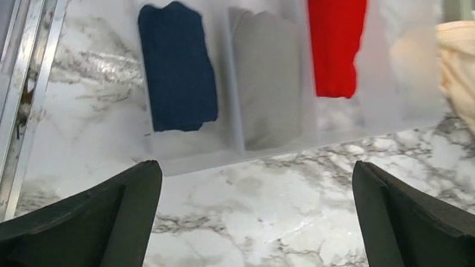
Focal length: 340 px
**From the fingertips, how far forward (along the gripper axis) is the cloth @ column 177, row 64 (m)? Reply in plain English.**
The fingertips would draw even with the cloth @ column 177, row 64 after a forward move of 0.137 m.

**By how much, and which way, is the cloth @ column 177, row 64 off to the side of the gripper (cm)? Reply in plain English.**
For the fingers to line up with the cloth @ column 177, row 64, the hand should shift 7.0 cm left.

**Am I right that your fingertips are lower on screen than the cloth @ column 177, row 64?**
Yes.

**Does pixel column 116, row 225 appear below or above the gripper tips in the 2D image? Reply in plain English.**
In the 2D image, pixel column 116, row 225 is below the gripper tips.

